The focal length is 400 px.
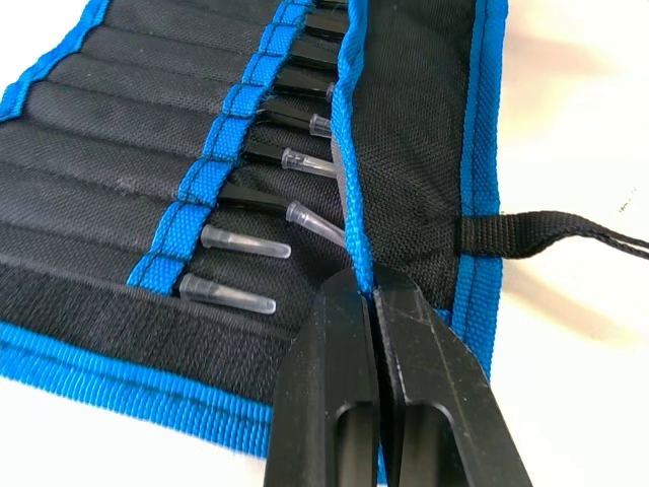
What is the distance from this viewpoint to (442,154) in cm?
13.2

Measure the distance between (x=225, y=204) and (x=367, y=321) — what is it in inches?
2.76

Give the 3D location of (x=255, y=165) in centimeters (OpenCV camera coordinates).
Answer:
(-2.3, -2.5, 13.0)

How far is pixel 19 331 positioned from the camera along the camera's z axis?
0.099m

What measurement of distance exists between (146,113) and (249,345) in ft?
0.309

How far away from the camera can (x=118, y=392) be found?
0.312ft

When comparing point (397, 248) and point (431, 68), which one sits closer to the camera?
point (397, 248)

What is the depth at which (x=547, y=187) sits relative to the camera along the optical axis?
132mm

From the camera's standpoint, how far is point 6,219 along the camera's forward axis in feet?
0.386

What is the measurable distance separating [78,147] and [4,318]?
60 mm

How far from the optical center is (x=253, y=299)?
10.6cm

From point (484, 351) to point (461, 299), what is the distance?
1.6 centimetres

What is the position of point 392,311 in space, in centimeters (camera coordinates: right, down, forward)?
(1.2, 1.2, 7.1)

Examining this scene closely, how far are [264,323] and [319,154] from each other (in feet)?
0.195

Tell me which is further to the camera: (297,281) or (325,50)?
(325,50)

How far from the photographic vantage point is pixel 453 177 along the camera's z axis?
0.127 metres

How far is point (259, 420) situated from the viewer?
89mm

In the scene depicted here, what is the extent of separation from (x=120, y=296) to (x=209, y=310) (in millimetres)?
24

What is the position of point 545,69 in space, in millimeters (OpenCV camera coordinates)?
(92, -72, 166)

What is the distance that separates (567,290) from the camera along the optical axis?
118mm
